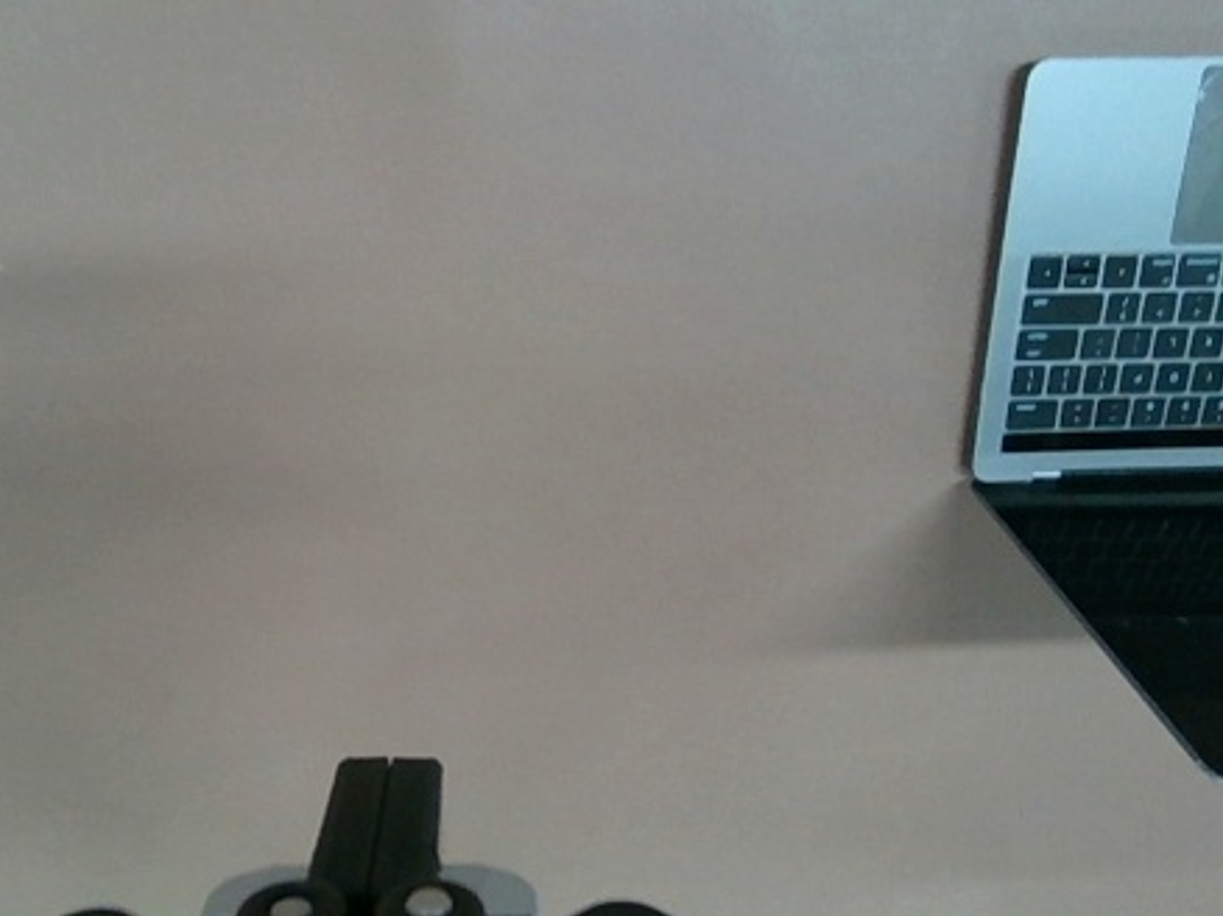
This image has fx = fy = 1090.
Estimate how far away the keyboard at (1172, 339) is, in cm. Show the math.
Actual span: about 10.2 cm
Endpoints: (1172, 252), (1172, 445)
Apparent span = 445 - 252 = 193 px
Distance from the camera = focal length * actual span / apparent span = 1090 * 10.2 / 193 = 57.6 cm
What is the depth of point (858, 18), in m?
0.492
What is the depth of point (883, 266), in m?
0.529
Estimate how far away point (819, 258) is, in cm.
52.7
